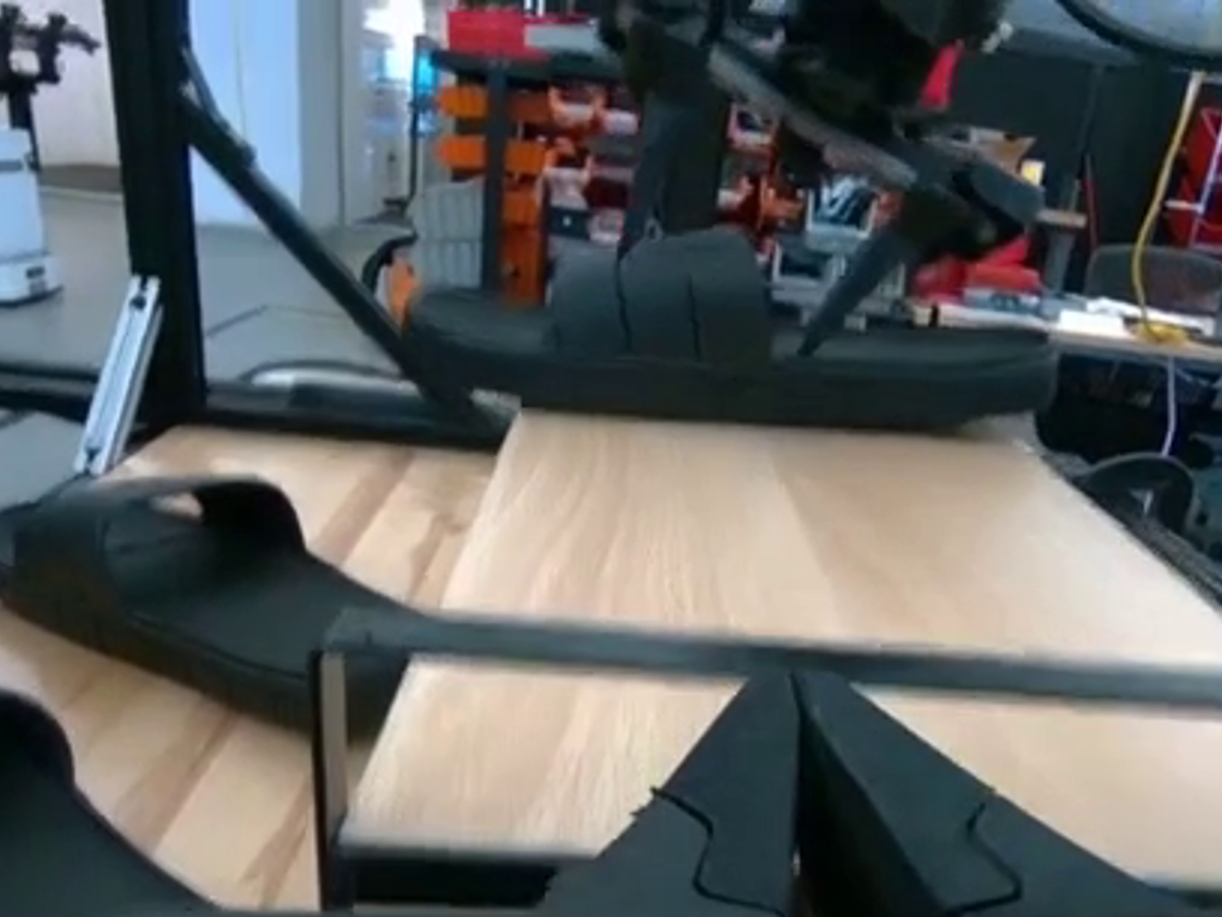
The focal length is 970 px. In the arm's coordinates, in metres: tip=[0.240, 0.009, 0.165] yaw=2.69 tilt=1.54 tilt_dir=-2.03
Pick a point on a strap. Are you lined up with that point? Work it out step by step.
Strap: pixel (247, 507)
Spot straight below the gripper: (755, 907)
Offset right in the image ≈ -0.223 m
Offset up in the image ≈ 0.357 m
Image right, in the arm's axes = (cos(yaw), sin(yaw)) = (cos(2.69), sin(2.69)) = (-0.900, 0.436)
Image up, in the arm's axes = (-sin(yaw), cos(yaw)) = (-0.436, -0.900)
Move = offset right * image right + offset up * image up = -0.223 * (-0.900, 0.436) + 0.357 * (-0.436, -0.900) = (0.045, -0.419) m
Target = tip + move = (0.240, 0.009) + (0.045, -0.419) = (0.285, -0.410) m
Length of the move = sqrt(0.045^2 + (-0.419)^2) = 0.421 m
Lined up (within 0.02 m)? 0.421 >= 0.02, so no
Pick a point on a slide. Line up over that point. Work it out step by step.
Slide: pixel (660, 343)
Spot straight below the gripper: (755, 907)
Offset right in the image ≈ -0.024 m
Offset up in the image ≈ 0.257 m
Image right, in the arm's axes = (cos(yaw), sin(yaw)) = (cos(2.69), sin(2.69)) = (-0.900, 0.436)
Image up, in the arm's axes = (-sin(yaw), cos(yaw)) = (-0.436, -0.900)
Move = offset right * image right + offset up * image up = -0.024 * (-0.900, 0.436) + 0.257 * (-0.436, -0.900) = (-0.090, -0.242) m
Target = tip + move = (0.240, 0.009) + (-0.090, -0.242) = (0.150, -0.233) m
Length of the move = sqrt((-0.090)^2 + (-0.242)^2) = 0.258 m
Lined up before the move (within 0.02 m)? 0.258 >= 0.02, so no
